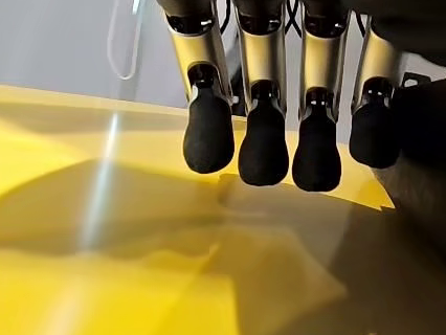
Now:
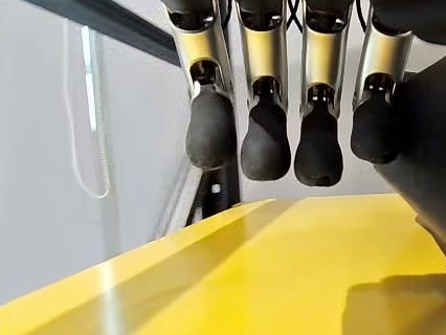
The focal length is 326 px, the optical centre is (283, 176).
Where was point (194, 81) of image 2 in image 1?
on the gripper
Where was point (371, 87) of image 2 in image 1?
on the gripper
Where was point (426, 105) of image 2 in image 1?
on the gripper
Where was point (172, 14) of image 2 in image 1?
on the gripper
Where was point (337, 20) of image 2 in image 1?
on the gripper
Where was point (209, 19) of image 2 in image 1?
on the gripper
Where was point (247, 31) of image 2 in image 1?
on the gripper
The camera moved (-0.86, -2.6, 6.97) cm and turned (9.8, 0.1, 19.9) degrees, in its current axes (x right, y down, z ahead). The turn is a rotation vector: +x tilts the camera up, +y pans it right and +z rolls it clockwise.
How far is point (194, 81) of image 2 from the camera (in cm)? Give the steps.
Same point in image 1: it moves with the camera, so can't triangulate
Depth ≈ 11.8 cm
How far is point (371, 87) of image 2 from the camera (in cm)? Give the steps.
Same point in image 1: it moves with the camera, so can't triangulate
Depth ≈ 12.0 cm
